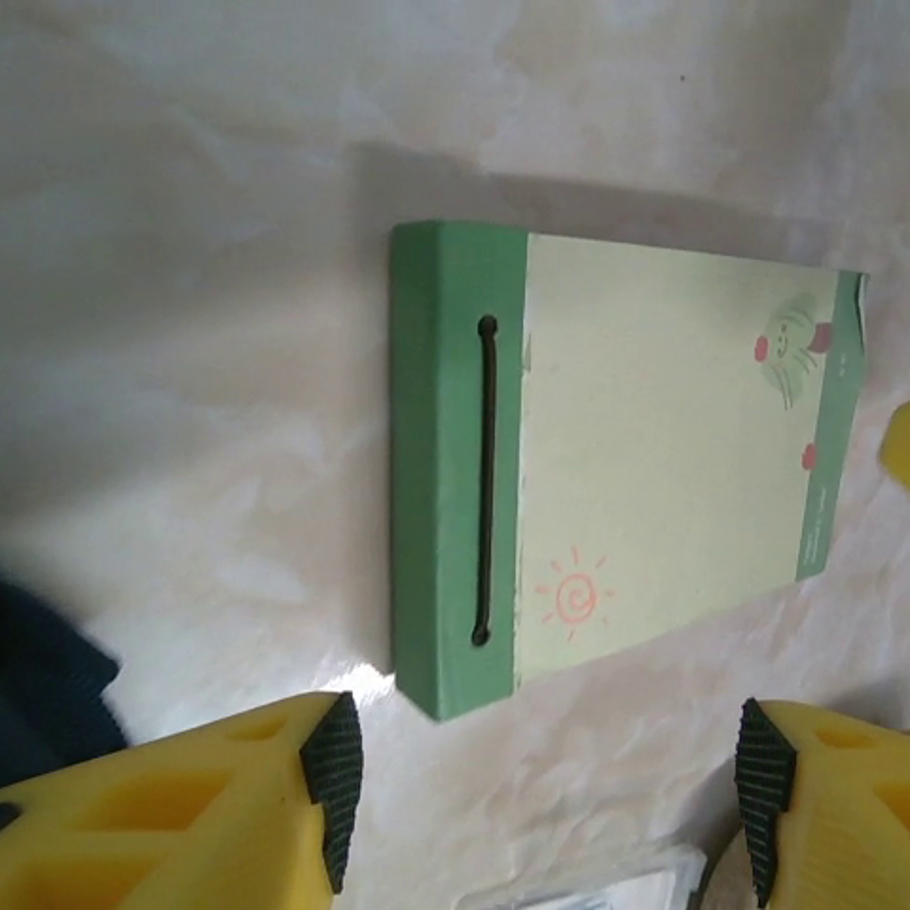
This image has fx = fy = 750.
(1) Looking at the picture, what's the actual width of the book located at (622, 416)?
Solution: Around 9.0 cm.
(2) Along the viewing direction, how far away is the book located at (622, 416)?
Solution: Around 15.9 cm.
